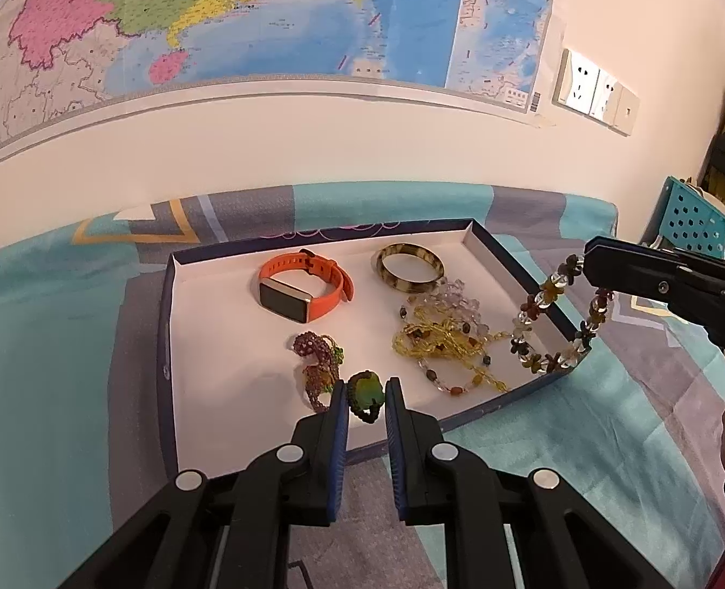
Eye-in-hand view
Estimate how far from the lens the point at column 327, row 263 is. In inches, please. 10.4 inches
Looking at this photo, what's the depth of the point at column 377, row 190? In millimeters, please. 342 millimeters
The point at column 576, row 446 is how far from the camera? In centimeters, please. 18.4 centimeters
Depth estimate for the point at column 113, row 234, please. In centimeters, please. 25.4 centimeters
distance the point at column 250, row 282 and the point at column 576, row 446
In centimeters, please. 28.4 centimeters
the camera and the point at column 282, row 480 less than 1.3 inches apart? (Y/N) N
